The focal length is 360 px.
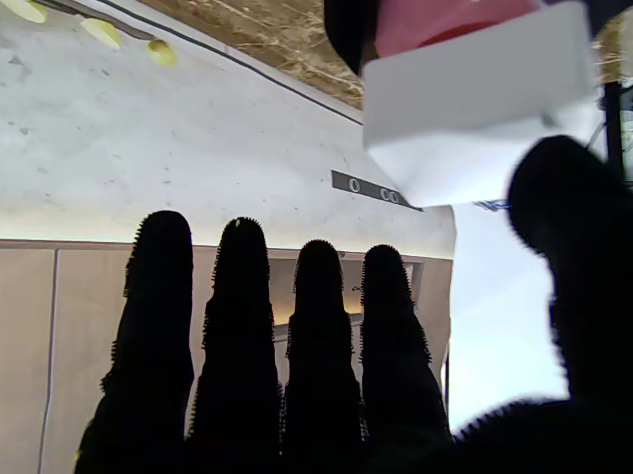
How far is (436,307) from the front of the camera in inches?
37.94

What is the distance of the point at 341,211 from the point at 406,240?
22.1 cm

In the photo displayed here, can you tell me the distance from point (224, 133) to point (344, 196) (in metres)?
0.263

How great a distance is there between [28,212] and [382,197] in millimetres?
619

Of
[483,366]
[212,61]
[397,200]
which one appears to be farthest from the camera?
[483,366]

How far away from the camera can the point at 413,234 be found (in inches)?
34.12

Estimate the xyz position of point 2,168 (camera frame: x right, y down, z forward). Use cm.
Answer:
(-30.7, -6.7, 35.5)

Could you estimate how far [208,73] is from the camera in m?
0.568

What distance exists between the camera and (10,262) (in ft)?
1.146

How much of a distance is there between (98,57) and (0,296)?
30.8 centimetres

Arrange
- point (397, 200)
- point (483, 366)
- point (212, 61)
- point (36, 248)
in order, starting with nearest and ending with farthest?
1. point (36, 248)
2. point (212, 61)
3. point (397, 200)
4. point (483, 366)

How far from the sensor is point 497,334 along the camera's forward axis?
114.3 cm

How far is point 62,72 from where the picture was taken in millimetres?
420

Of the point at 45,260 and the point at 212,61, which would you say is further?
the point at 212,61

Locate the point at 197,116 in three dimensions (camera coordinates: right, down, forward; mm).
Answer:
(-173, -176, 529)

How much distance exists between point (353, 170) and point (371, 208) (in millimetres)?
88

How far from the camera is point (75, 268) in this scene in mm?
393

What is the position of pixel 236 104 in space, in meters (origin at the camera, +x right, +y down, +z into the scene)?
(-0.129, -0.215, 0.584)

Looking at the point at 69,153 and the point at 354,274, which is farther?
the point at 354,274

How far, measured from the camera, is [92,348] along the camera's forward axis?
0.402 metres

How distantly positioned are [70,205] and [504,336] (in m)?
1.199

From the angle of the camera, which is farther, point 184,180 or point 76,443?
point 184,180

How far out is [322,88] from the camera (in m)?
0.751
